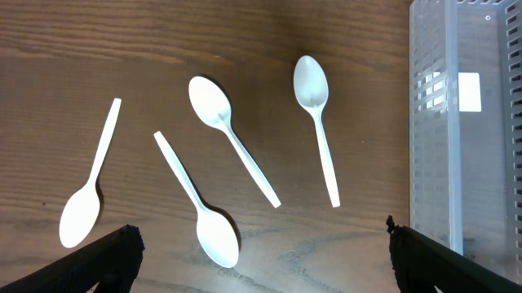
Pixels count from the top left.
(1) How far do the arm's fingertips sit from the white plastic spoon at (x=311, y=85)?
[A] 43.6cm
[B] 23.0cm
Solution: [B] 23.0cm
